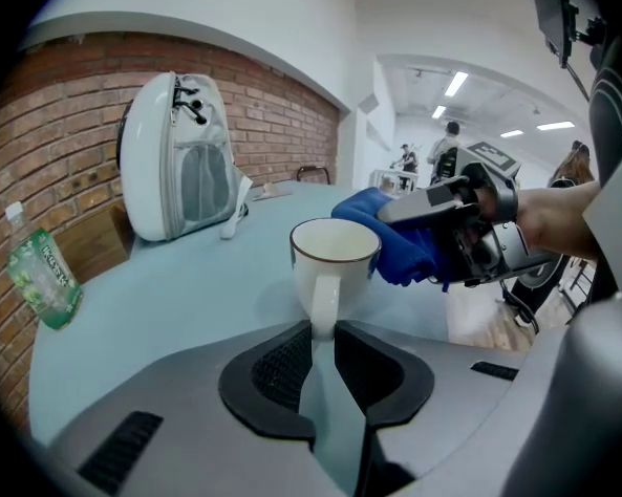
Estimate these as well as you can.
**Question:** Is distance camera to pixel column 359, row 229 smaller than 5.9 cm?
A. No
B. Yes
**Answer:** A.

**Question:** checking depth order, pixel column 340, row 229 or pixel column 295, row 353 nearer the camera?
A. pixel column 340, row 229
B. pixel column 295, row 353
**Answer:** B.

**Question:** What's the depth of pixel column 380, row 229 in this frame?
A. 23.2 cm
B. 14.0 cm
**Answer:** B.

